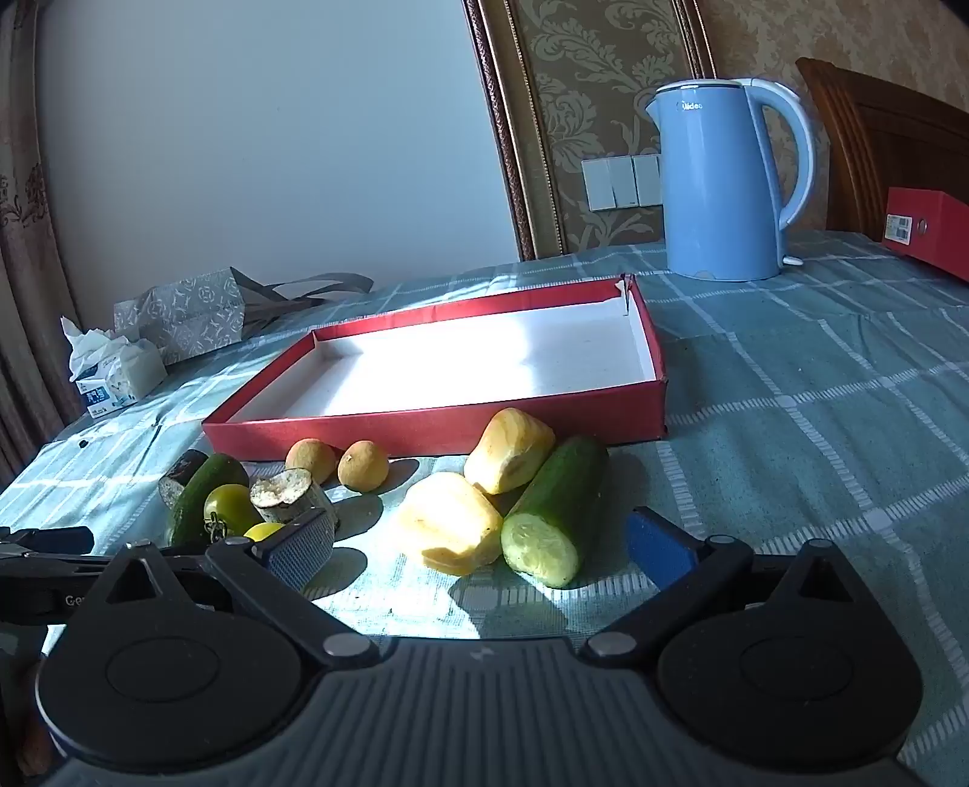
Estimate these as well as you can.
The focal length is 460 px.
Question: If I poke the blue kettle on its left side, will it slide toward the centre of the photo?
a) yes b) no
Answer: b)

Question: If the two objects were slid sideways until they lined up along the camera's line of sight, which would block the other from view, the blue kettle or the cut cucumber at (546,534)?
a) the blue kettle b) the cut cucumber
Answer: b)

Question: Using a heat-style depth colormap where near is light and far is dark, would the blue kettle or the cut cucumber be the lighter patch? Pick the cut cucumber or the blue kettle.
a) the cut cucumber b) the blue kettle
Answer: a)

Question: If a horizontal line swept down the image from its top edge, which would it touch first, the blue kettle or the cut cucumber?
a) the cut cucumber b) the blue kettle
Answer: b)

